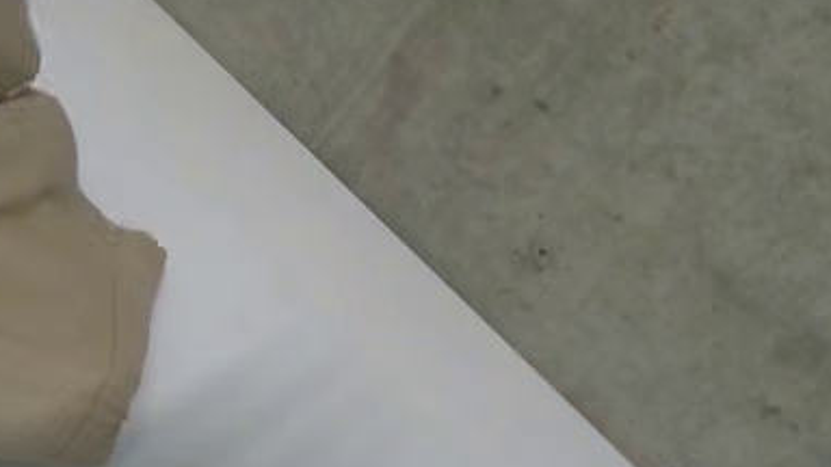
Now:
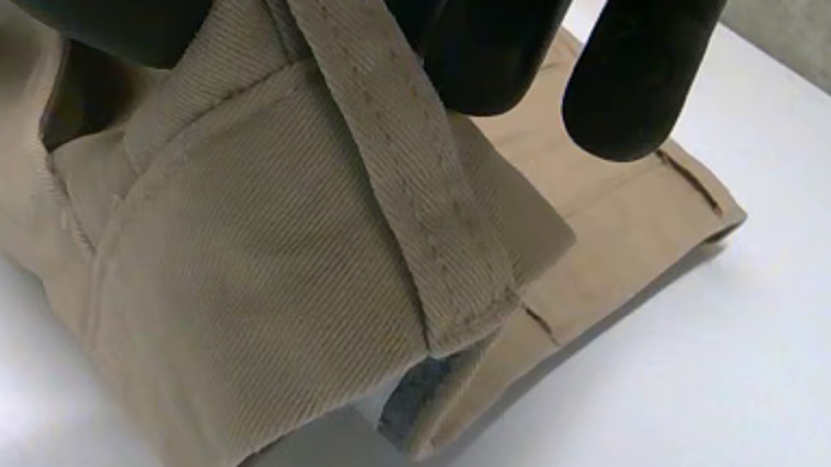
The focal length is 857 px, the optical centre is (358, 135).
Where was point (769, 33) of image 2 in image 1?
[404, 221]
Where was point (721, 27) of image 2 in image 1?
[365, 209]
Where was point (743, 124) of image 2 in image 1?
[348, 318]
